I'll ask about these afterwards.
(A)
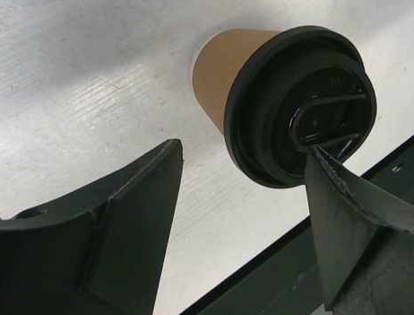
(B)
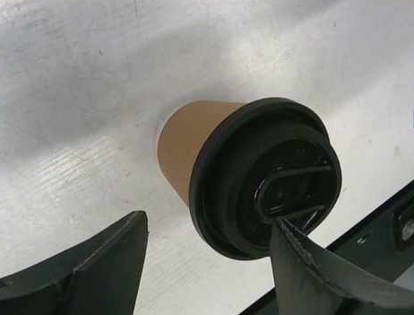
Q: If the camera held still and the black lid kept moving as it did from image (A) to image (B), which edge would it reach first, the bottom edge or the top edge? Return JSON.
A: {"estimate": "the bottom edge"}
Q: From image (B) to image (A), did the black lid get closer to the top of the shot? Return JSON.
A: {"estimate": "yes"}
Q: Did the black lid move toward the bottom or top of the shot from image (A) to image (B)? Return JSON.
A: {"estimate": "bottom"}
